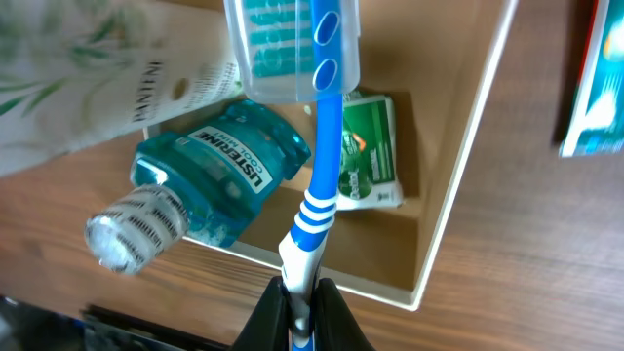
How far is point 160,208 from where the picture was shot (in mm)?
146

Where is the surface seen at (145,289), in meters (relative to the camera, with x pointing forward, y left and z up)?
(0.469, 0.244, -0.171)

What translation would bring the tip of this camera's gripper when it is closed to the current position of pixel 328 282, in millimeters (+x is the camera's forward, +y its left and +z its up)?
(-10, -5, 6)

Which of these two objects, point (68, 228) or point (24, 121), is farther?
point (68, 228)

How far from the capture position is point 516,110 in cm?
21.6

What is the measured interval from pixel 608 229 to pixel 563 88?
0.367 feet

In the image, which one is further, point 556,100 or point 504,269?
point 504,269

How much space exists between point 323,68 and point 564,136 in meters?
0.223

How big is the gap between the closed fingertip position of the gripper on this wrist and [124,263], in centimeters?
9.0

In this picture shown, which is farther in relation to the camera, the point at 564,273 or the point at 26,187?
the point at 26,187

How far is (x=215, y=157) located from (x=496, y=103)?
19.2 centimetres

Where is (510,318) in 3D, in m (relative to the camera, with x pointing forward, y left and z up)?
(0.282, -0.182, -0.130)

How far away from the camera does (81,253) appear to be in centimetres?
49.0

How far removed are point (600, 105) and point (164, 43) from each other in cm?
24.3

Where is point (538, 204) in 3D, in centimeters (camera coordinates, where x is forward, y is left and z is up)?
(23.6, -17.3, -2.2)

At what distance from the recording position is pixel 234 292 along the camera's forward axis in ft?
1.314

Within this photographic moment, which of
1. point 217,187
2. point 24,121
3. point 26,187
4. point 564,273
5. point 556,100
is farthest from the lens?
point 26,187

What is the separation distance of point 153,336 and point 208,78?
1.576 feet

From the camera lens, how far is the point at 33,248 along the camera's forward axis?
53.5cm

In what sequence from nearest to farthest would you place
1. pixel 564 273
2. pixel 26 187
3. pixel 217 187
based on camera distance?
pixel 217 187 < pixel 564 273 < pixel 26 187

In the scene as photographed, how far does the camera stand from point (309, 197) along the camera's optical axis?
83mm

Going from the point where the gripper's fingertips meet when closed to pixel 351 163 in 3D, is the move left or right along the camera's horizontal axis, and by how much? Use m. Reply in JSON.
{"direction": "right", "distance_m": 0.032}

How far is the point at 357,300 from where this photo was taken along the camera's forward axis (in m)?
0.336

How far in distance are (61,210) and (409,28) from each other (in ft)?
1.694

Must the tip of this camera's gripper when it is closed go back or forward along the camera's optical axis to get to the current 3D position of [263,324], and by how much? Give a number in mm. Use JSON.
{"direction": "back", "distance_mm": 31}

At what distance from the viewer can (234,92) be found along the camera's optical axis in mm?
194

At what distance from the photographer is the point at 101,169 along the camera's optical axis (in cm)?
39.0
